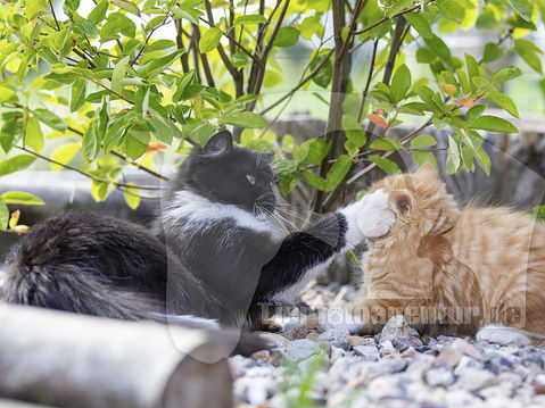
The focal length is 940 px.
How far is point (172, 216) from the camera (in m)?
0.84
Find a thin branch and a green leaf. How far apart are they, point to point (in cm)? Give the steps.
Thin branch: pixel (82, 172), depth: about 97.9 cm
Green leaf: pixel (332, 174), depth: about 84.5 cm
Offset across the image: about 26.2 cm
Depth offset = 97.9 - 84.5 = 13.4 cm
Straight-line distance = sqrt(offset across the image^2 + depth offset^2) = sqrt(26.2^2 + 13.4^2) = 29.4 cm
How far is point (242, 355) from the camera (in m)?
0.75
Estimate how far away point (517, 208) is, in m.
0.85
